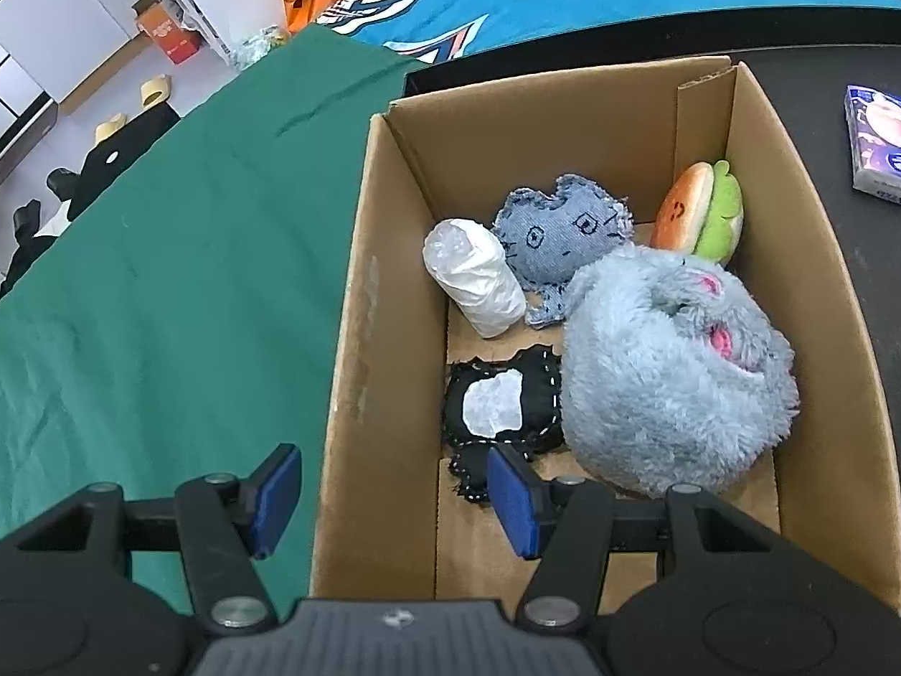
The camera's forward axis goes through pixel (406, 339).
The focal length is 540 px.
Determine the vector, in cm, from the camera's origin to the white plastic-wrapped roll, with components along x right, y down, z forward.
Answer: (2.9, -1.9, 19.7)
